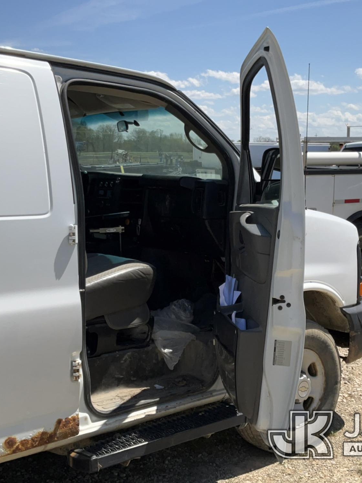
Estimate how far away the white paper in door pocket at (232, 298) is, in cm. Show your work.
Edges: (229, 275), (238, 328)
Actual size ≈ 29.8 cm
Size in the image = √((238 − 229)² + (328 − 275)²) = 54 px
Focal length ≈ 580 px
Depth = focal length × actual size / size in the image = 580 × 29.8 / 54 = 320.1 cm
